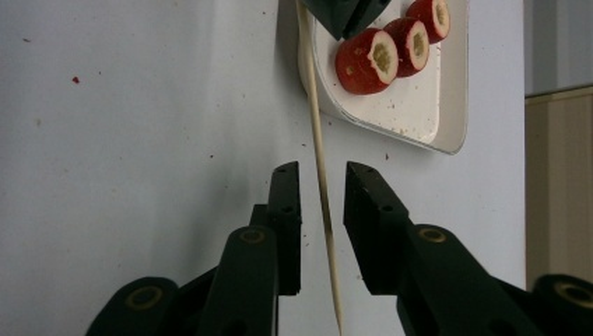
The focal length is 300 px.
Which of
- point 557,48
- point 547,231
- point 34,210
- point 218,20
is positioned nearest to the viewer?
point 34,210

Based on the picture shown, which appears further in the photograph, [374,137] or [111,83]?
[374,137]

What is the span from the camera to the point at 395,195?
7.9 centimetres

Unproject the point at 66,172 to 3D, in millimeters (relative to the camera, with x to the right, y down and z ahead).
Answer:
(-62, 1, 82)

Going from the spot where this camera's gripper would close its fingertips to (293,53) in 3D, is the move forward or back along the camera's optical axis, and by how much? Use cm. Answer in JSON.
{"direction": "forward", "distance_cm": 2.4}

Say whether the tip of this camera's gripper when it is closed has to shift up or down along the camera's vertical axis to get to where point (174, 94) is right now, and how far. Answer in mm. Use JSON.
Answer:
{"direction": "up", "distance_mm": 33}

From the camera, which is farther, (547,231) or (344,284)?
(547,231)

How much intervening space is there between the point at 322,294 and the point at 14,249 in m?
0.114

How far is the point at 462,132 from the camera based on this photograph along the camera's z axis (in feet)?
0.687

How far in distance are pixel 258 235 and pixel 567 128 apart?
4.547 feet

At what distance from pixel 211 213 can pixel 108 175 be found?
3.5 cm

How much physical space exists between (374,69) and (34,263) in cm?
13.8

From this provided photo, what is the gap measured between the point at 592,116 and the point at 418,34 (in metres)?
1.260

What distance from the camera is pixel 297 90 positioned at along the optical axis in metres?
0.137

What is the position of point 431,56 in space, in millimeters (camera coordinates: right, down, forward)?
(98, -80, 216)

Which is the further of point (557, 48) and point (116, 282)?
point (557, 48)

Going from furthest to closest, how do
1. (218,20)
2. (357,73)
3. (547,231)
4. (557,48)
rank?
(557,48)
(547,231)
(357,73)
(218,20)

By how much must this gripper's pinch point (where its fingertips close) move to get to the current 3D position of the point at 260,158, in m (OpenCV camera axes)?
(-0.023, -0.012, 0.011)

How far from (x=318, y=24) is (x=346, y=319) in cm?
14.6

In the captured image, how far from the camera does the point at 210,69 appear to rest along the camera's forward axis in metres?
0.111

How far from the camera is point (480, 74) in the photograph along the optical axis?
0.286 m

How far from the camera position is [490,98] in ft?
0.986

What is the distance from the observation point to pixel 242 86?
119 millimetres

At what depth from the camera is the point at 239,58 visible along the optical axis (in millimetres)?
119

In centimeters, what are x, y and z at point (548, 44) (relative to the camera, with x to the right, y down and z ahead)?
(99.5, -48.8, 118.1)

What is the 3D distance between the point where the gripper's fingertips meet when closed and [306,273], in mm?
46

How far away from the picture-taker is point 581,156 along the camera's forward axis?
1.009m
